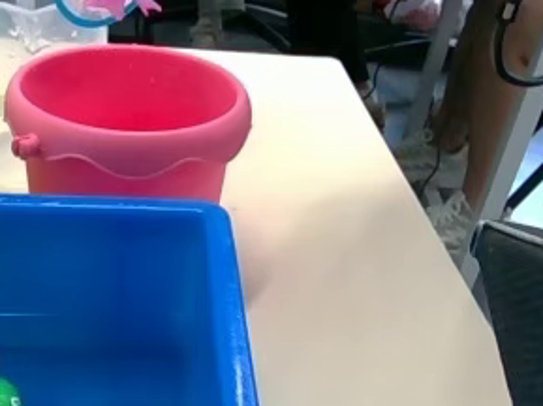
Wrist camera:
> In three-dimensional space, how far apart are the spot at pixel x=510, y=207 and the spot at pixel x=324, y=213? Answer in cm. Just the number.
151.1
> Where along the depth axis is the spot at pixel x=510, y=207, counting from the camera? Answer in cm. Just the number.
186.1
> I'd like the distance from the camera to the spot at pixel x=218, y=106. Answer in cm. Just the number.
36.8
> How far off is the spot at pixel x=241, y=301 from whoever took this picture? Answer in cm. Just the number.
24.0
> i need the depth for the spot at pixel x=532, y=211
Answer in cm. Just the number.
192.8
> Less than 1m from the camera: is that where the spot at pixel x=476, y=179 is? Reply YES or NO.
NO
